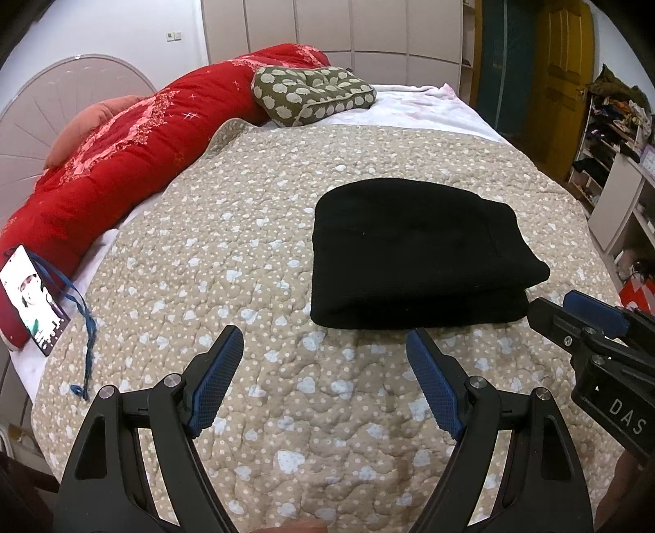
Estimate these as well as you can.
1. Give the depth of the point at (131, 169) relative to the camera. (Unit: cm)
Roughly 33.5 cm.
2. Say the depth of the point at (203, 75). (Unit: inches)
18.9 in from the camera.
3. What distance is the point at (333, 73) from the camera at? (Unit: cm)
Roughly 68.1 cm from the viewpoint.
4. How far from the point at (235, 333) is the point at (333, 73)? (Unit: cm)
~91.1 cm
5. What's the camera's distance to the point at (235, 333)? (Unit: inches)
4.3 in from the camera.
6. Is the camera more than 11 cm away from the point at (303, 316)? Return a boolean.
True
